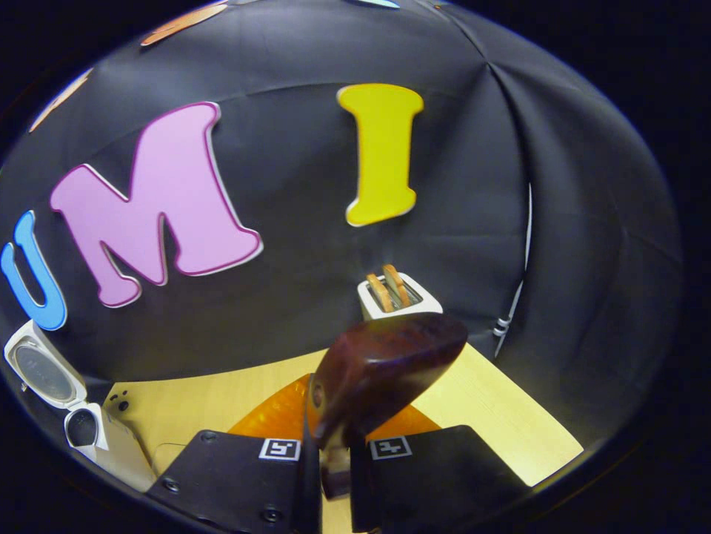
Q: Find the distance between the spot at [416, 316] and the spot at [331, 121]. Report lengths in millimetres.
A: Approx. 375 millimetres.
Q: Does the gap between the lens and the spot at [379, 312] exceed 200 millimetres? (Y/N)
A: Y.
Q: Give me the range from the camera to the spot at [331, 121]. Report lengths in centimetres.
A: Approx. 31.3 centimetres.
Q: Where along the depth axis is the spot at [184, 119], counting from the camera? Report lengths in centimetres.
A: Approx. 21.3 centimetres.
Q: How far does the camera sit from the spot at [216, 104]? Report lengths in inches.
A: Approx. 8.8 inches.
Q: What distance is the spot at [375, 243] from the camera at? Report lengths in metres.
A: Approx. 0.495 metres.
